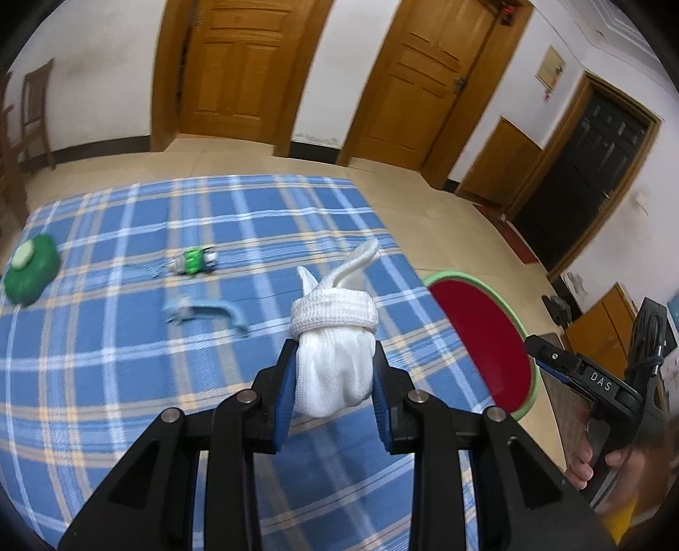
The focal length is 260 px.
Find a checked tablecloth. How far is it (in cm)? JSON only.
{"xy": [127, 382], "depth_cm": 14.0}
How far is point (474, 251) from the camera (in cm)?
157.3
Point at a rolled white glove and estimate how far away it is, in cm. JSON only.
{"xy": [335, 339], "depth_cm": 10.3}
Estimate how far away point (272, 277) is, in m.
0.25
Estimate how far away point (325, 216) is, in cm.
33.7
